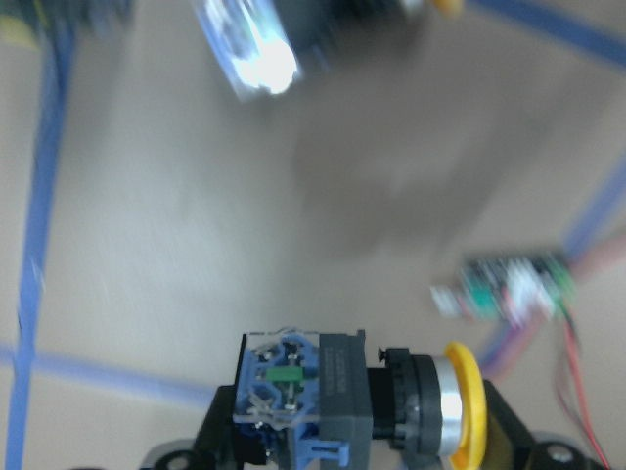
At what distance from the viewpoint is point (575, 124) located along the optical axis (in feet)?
0.644

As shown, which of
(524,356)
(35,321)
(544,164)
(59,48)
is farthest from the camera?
(524,356)

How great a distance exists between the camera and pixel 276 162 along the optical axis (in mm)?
198

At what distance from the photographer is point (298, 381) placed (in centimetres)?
14.0

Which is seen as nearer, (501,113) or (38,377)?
(501,113)

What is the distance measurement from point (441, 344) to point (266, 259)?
11.1 cm

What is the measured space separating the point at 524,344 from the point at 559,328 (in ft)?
0.068

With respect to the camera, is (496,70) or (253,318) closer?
(496,70)

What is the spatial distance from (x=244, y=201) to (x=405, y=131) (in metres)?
0.078

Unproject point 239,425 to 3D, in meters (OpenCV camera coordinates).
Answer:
(-0.022, 0.054, 0.130)

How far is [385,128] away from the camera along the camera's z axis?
193 mm

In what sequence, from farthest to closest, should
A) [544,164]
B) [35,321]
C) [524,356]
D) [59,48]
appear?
[524,356] > [35,321] > [544,164] > [59,48]

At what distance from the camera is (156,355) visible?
0.248 m

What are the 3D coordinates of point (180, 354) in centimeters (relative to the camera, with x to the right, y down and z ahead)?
(-7.4, 6.5, 24.8)

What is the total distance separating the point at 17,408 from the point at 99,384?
0.179ft

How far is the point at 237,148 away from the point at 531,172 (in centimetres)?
13.3

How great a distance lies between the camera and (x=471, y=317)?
24.6cm

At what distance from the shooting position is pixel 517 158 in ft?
0.665

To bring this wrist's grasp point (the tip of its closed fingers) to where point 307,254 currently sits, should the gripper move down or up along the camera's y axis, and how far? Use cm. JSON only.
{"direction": "up", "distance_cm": 4.9}

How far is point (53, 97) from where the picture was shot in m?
0.181

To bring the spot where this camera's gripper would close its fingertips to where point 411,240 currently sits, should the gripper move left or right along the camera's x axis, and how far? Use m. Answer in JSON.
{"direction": "right", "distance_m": 0.034}

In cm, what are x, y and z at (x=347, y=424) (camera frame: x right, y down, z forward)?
(0.9, 5.3, 12.7)

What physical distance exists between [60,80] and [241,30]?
83 millimetres

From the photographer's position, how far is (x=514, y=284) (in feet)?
0.739

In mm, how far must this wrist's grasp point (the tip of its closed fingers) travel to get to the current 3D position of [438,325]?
103

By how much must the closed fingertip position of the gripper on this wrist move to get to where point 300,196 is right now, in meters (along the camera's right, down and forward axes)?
(-0.019, -0.076, 0.047)

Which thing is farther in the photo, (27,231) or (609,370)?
(609,370)
